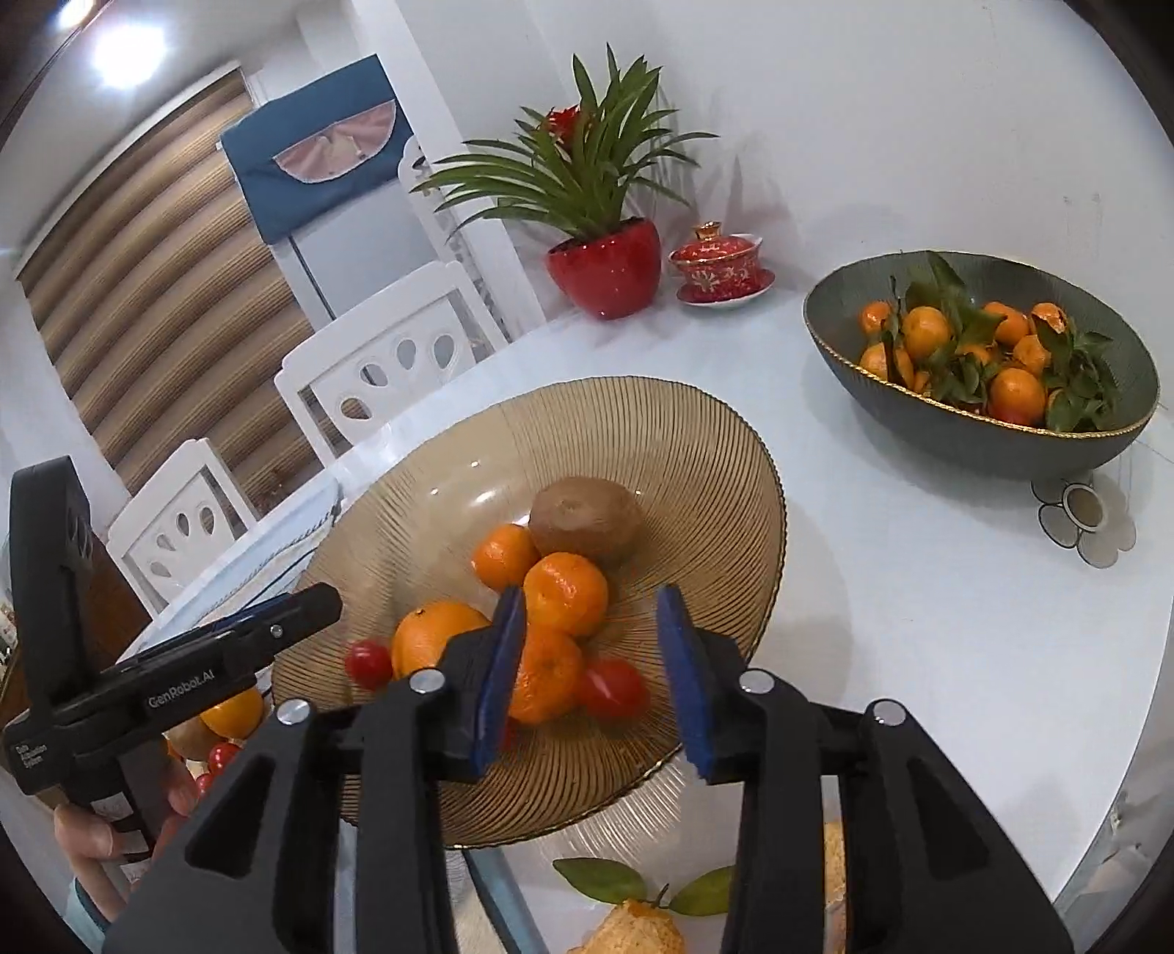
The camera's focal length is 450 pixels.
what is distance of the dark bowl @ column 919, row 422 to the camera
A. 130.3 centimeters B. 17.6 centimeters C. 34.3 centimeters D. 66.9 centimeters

B. 17.6 centimeters

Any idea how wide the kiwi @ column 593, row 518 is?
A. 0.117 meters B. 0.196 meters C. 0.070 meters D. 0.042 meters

D. 0.042 meters

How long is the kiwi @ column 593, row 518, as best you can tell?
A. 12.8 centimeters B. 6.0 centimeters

B. 6.0 centimeters

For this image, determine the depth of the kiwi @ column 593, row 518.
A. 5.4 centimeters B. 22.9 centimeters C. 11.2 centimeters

B. 22.9 centimeters

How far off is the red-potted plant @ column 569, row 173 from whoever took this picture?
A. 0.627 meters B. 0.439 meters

B. 0.439 meters

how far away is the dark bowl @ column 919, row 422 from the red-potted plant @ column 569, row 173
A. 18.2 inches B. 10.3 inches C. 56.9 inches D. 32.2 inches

A. 18.2 inches

